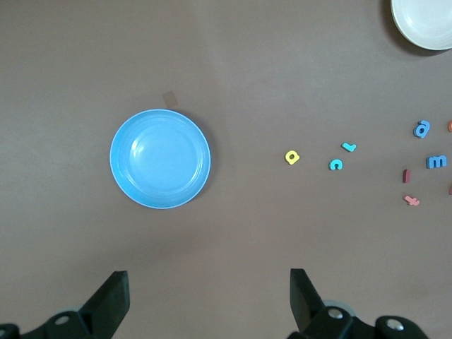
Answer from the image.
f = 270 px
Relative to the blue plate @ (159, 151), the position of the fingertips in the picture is lower.
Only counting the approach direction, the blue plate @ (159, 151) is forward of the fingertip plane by 39.6 cm.
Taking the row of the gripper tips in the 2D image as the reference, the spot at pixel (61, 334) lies below it.
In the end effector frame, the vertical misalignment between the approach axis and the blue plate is 7.0 cm up.
